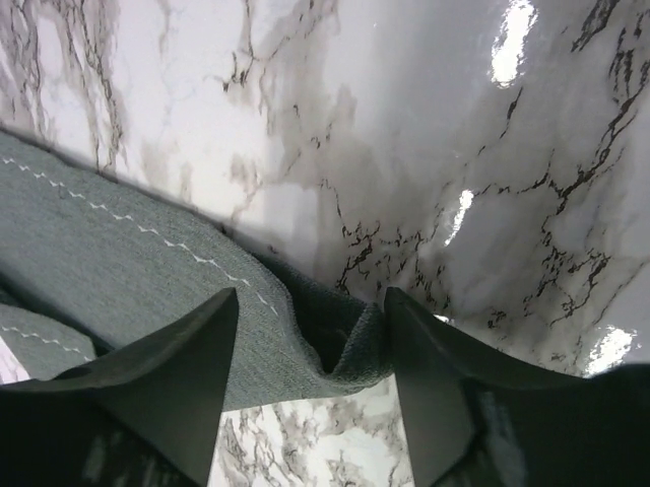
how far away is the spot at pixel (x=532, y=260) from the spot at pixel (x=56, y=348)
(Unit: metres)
~0.378 metres
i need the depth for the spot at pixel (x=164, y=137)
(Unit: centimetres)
The spot at pixel (x=164, y=137) sits about 18.8 centimetres away.
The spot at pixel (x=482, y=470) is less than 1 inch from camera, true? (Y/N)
N
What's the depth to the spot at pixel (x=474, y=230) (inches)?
Approximately 4.9 inches.
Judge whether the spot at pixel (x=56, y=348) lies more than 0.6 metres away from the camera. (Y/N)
N
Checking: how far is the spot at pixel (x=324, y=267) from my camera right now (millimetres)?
164 millimetres, roughly.
